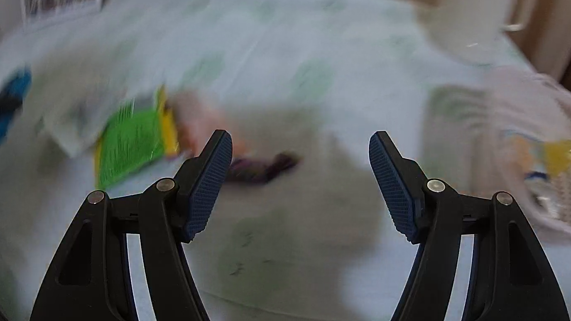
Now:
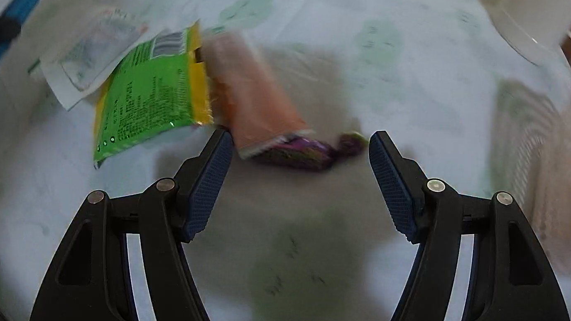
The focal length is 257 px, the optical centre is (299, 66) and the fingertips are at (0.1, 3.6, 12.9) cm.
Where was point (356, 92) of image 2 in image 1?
[292, 121]
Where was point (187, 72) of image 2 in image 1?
[159, 121]
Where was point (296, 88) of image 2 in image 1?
[243, 125]
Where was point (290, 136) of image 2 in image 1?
[238, 158]
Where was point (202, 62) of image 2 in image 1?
[169, 113]
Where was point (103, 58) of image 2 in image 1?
[96, 117]
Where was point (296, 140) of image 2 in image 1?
[242, 161]
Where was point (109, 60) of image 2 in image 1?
[100, 119]
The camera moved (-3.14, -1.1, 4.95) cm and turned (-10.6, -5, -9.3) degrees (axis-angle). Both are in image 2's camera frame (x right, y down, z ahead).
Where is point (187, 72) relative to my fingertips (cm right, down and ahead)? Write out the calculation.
Same point in image 1: (159, 121)
Lens distortion: too large to triangulate
Estimated depth: about 13.5 cm
Right of the camera: about -6.3 cm
Down from the camera: about 0.3 cm
From the fingertips = (right, down, depth) - fingertips = (-6.3, 0.3, 13.5) - (0.1, 3.6, 12.9) = (-6.4, -3.3, 0.6) cm
Between the fingers? no
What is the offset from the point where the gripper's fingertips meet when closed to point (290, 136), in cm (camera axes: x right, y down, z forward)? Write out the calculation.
Same point in image 1: (238, 158)
Lens distortion: too large to triangulate
Estimated depth: about 13.6 cm
Right of the camera = (x - centre x) * depth / focal length = (290 - 299) * 13.6 / 257 = -0.5 cm
Down from the camera = (y - centre y) * depth / focal length = (136 - 66) * 13.6 / 257 = 3.7 cm
From the fingertips = (right, down, depth) - fingertips = (-0.5, 3.7, 13.6) - (0.1, 3.6, 12.9) = (-0.6, 0.1, 0.7) cm
Between the fingers? maybe
